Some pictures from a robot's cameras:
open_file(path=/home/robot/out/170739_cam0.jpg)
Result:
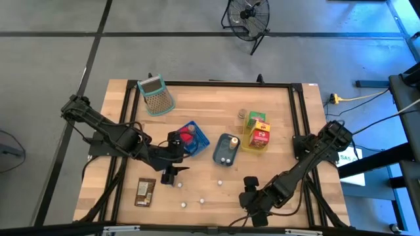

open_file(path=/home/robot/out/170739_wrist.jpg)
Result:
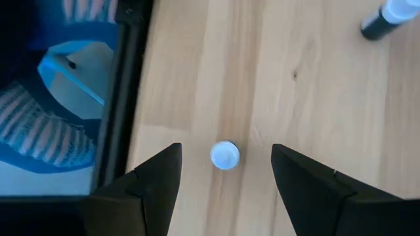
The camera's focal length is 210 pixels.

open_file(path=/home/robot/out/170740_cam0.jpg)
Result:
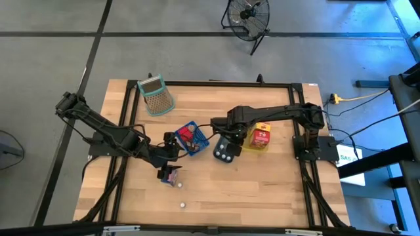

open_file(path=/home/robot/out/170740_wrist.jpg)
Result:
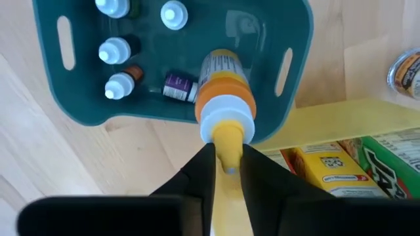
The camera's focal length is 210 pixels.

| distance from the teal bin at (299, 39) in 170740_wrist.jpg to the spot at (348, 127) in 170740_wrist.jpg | 0.077 m |
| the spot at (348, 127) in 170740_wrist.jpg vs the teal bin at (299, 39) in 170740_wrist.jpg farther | The spot at (348, 127) in 170740_wrist.jpg |
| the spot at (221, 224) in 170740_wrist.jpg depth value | 0.280 m |
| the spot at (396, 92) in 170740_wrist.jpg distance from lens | 0.194 m |
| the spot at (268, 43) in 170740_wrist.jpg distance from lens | 0.171 m |
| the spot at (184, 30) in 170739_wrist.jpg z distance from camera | 0.180 m |
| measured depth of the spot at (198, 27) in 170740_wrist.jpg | 0.172 m |
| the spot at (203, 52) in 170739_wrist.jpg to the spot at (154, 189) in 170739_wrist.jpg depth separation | 0.108 m |
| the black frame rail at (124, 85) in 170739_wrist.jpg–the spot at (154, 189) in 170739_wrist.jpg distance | 0.133 m |
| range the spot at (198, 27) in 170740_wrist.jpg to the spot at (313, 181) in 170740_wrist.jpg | 0.157 m |
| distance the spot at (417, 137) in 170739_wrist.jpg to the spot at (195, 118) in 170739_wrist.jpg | 0.158 m |
